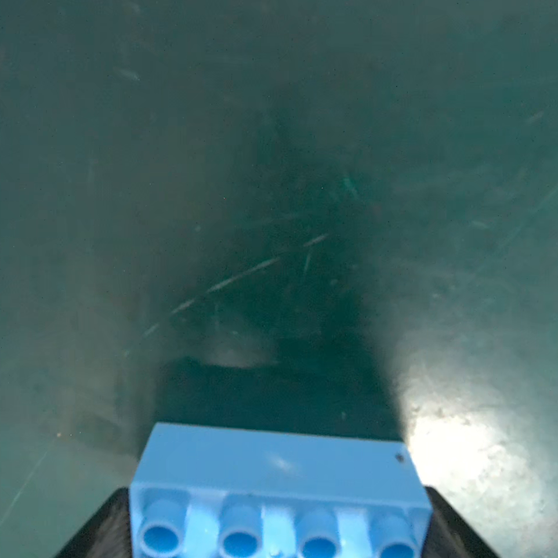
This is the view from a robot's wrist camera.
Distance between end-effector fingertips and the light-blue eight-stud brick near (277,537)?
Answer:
Estimated at 0.7in.
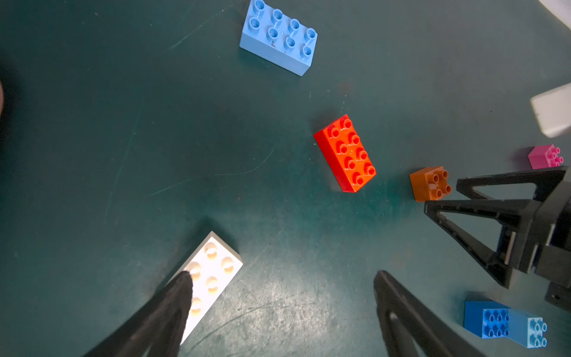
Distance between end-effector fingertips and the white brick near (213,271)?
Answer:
Estimated at 2.7in.
